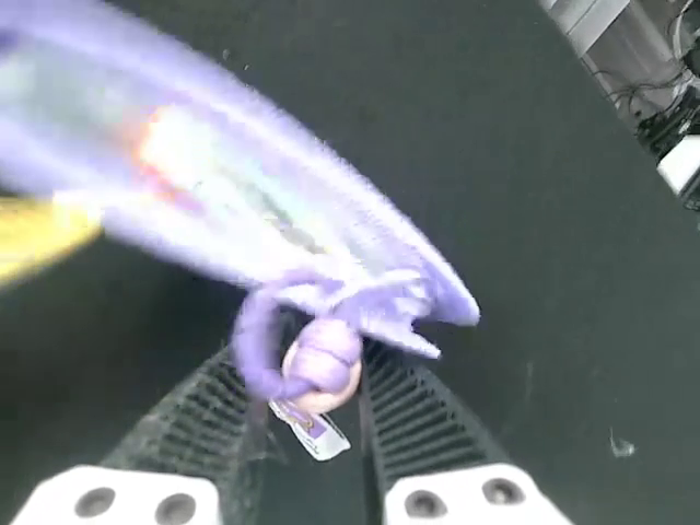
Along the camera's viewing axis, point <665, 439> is 0.38 meters out.
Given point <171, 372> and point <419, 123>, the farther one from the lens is point <419, 123>.
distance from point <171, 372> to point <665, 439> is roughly 0.37 meters
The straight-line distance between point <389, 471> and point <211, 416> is 0.03 meters.
